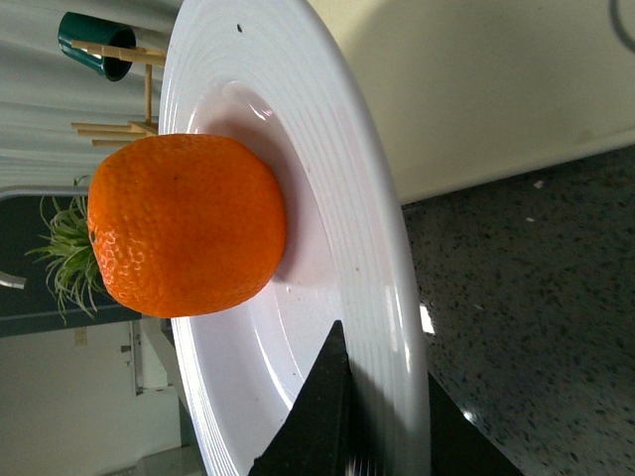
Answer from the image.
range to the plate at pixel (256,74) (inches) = 4.1
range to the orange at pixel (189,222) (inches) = 5.0
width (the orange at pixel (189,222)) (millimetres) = 68
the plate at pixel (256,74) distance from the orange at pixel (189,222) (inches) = 2.0
